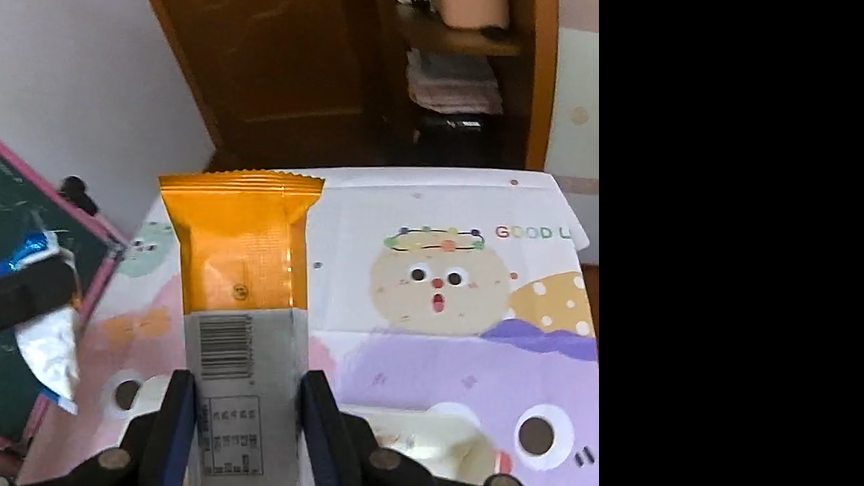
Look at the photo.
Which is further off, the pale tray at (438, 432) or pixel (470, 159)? In terms of distance to the camera, between the pale tray at (438, 432) and pixel (470, 159) the larger belongs to pixel (470, 159).
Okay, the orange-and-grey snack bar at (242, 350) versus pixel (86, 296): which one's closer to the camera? Checking the orange-and-grey snack bar at (242, 350) against pixel (86, 296), the one with less depth is the orange-and-grey snack bar at (242, 350).
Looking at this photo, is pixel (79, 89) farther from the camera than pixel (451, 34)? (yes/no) yes
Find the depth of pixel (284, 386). Pixel (284, 386) is at a depth of 10.6 cm.
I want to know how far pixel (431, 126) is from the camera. The distance from the camera to pixel (431, 126) is 118.0 cm.
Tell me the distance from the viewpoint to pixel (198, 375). Pixel (198, 375) sits 10.5 cm from the camera.
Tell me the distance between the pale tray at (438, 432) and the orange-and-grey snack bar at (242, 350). The direct distance between the pale tray at (438, 432) and the orange-and-grey snack bar at (242, 350) works out to 26.5 cm.
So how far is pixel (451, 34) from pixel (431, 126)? The distance from pixel (451, 34) to pixel (431, 126) is 35.8 cm.
